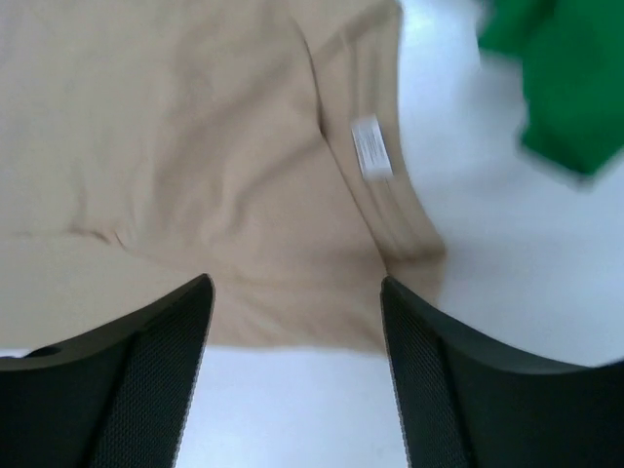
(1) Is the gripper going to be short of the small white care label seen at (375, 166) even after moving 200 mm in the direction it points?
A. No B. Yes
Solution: A
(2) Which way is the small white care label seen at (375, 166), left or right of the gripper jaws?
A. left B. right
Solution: B
